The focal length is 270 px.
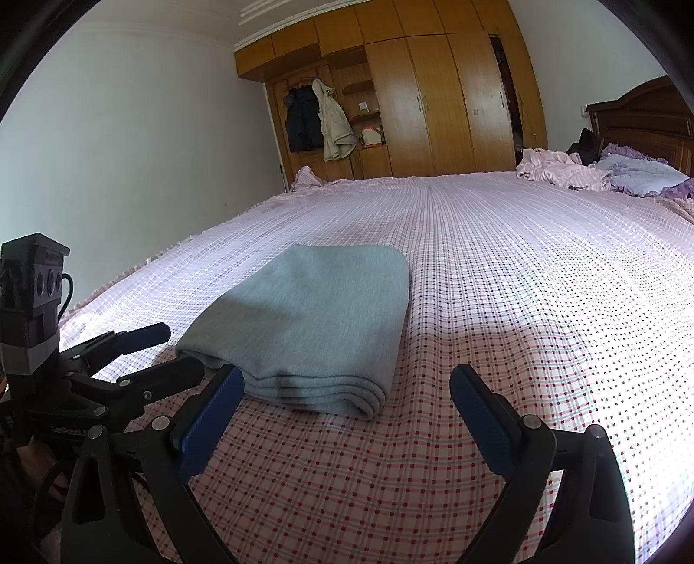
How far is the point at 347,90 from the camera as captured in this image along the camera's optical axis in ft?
7.336

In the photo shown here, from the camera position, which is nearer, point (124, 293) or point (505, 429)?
point (505, 429)

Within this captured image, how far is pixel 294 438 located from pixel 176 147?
2274 mm

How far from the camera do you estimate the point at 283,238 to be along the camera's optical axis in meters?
0.574

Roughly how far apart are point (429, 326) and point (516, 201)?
0.585 meters

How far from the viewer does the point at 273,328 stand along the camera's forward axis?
207mm

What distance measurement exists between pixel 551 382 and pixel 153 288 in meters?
0.659

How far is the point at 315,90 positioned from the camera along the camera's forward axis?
2.299 meters

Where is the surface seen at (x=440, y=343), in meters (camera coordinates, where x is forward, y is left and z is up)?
(0.209, -0.078, -0.041)

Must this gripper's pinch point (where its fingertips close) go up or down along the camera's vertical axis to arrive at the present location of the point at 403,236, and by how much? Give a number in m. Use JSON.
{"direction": "up", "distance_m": 0.135}

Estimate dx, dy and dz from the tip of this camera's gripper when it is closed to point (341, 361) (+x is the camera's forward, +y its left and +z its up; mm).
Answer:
(41, 4, -8)

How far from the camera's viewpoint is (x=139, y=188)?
1.308 meters

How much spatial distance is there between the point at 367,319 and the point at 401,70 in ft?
8.342

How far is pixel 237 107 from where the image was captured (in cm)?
214.7

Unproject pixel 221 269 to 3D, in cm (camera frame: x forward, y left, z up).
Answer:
(47.7, 24.1, 4.6)

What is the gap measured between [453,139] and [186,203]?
2.265 meters

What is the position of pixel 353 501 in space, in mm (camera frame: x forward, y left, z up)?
(113, -4, -113)

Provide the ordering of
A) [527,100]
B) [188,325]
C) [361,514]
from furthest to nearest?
[527,100], [188,325], [361,514]

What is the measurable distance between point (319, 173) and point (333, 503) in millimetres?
3134

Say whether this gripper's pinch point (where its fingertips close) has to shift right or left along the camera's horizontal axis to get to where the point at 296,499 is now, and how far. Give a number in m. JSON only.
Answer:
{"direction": "left", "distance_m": 0.029}

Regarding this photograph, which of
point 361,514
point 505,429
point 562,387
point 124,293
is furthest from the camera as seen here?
point 124,293

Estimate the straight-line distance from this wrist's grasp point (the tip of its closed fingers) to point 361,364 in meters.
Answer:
0.041

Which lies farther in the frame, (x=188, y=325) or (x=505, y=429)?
(x=188, y=325)

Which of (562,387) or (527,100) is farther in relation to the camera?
(527,100)

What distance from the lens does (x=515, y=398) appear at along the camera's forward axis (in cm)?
14.4

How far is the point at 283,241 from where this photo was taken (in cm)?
55.2

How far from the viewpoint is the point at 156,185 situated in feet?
4.738
